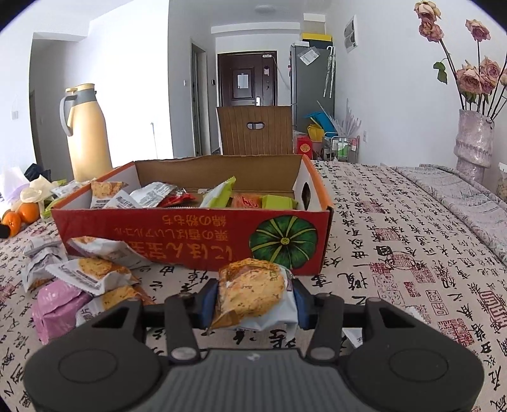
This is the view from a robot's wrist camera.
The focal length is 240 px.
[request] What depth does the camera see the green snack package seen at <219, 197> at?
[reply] 11.2 inches
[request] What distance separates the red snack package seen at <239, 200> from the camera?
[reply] 12.6 inches
